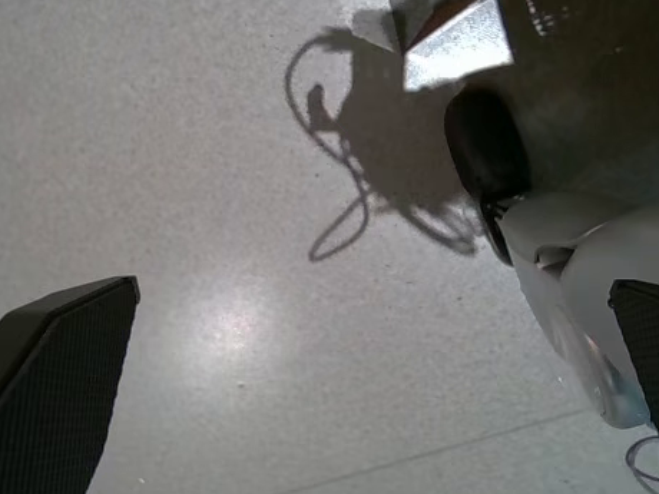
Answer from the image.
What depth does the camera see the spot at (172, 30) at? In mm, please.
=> 578 mm.
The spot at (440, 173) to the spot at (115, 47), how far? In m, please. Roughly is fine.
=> 0.37 m.
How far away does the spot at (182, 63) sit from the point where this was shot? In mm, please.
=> 586 mm.
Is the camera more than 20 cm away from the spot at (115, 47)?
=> Yes.
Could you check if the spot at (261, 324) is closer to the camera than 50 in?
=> Yes.
